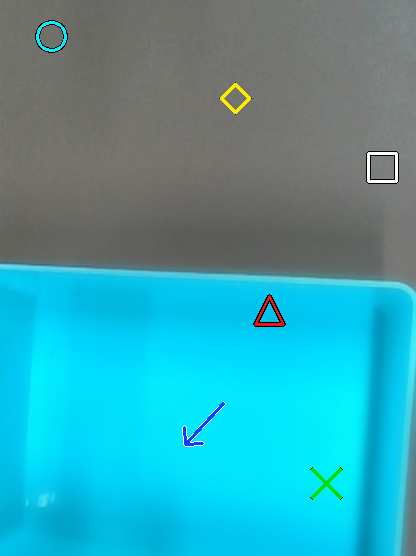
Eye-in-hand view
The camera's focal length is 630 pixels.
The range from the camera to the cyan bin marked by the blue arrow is 506 millimeters.
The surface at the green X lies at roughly 483 millimeters from the camera.
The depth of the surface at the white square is 502 millimeters.
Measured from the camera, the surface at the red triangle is 502 millimeters away.
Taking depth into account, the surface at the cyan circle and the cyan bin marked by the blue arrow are 371 millimeters apart.
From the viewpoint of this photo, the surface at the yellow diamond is 527 millimeters away.
